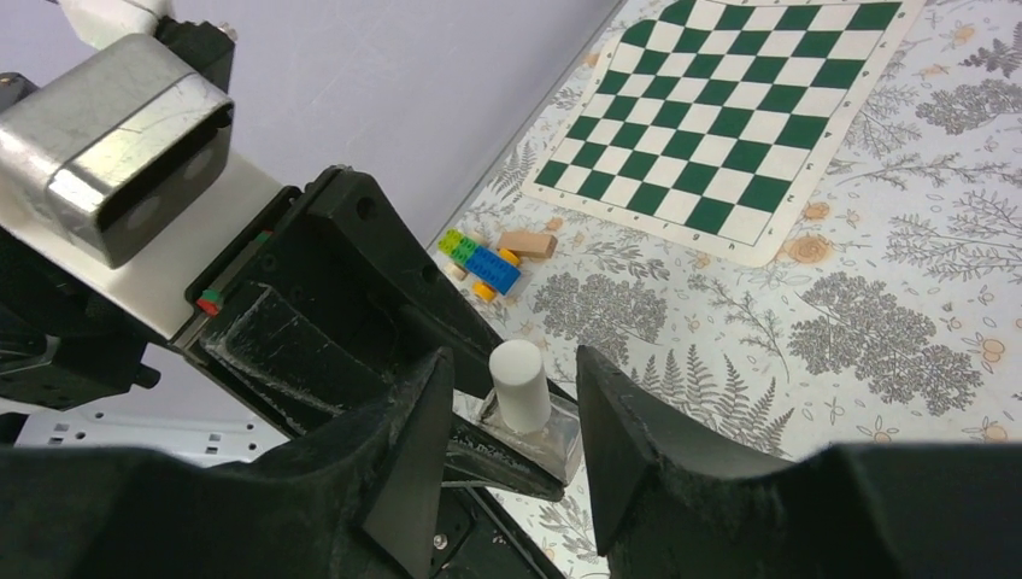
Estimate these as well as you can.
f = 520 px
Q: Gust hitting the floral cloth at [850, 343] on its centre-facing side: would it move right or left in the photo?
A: Right.
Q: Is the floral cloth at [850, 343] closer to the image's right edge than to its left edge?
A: Yes.
